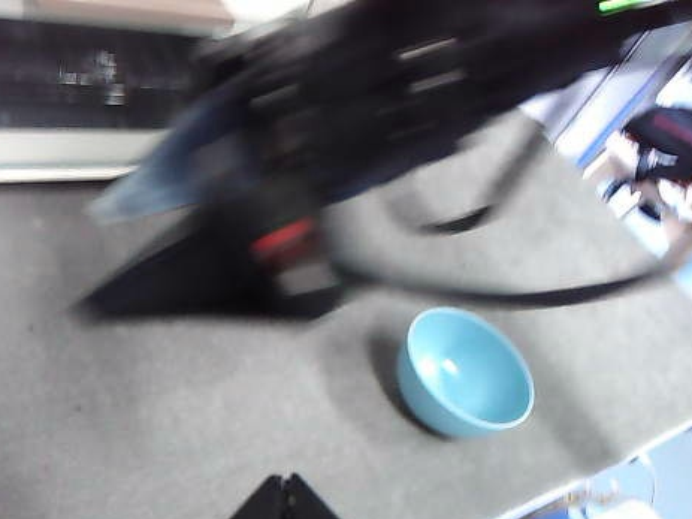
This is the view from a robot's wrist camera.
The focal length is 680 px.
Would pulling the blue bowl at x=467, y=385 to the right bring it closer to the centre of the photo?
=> No
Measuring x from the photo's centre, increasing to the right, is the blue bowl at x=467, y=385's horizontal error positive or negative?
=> Positive
